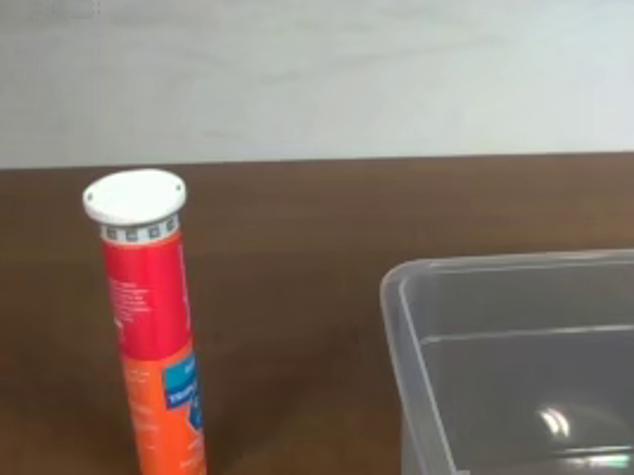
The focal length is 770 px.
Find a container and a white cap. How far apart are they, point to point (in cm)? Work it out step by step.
Container: pixel (632, 376), depth ~ 32.3 cm
White cap: pixel (131, 198), depth ~ 26.3 cm
Difference across the image ~ 20.8 cm
Depth difference = 32.3 - 26.3 = 6.0 cm
Total distance = sqrt(difference across the image**2 + depth difference**2) = sqrt(20.8**2 + 6.0**2) = 21.6 cm
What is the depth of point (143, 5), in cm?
57.0
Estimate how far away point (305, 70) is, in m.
0.601
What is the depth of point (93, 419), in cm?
36.7
